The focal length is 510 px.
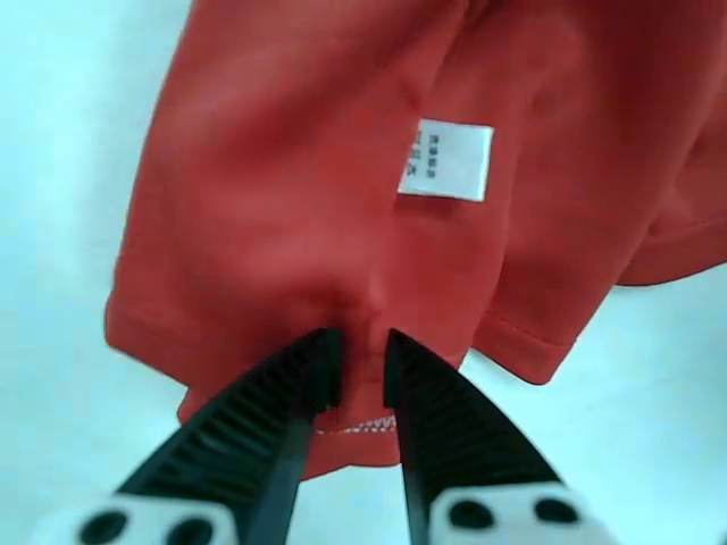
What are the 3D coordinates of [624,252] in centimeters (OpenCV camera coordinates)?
(7.1, -0.6, 14.1)

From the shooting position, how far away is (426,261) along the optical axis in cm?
14.6

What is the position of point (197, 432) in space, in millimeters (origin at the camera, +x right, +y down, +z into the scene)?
(-30, 29, 94)

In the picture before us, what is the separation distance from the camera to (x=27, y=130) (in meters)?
0.136

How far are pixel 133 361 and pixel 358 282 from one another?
83 millimetres

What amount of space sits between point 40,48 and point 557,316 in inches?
6.13

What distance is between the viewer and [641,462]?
199 mm

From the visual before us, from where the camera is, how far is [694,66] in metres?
0.119

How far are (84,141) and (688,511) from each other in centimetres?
26.0

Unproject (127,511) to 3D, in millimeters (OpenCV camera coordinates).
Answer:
(-34, 34, 74)

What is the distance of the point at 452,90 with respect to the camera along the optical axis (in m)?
0.130

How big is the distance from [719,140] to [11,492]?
262mm

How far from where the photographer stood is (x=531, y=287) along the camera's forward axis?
0.152 meters

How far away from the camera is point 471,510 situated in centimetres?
7.6

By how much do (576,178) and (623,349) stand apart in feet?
0.228

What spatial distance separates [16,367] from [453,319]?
5.56 inches

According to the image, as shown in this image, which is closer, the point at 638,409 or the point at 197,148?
the point at 197,148

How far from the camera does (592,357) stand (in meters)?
0.176

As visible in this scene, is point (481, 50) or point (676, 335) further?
point (676, 335)

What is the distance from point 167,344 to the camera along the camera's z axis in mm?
147
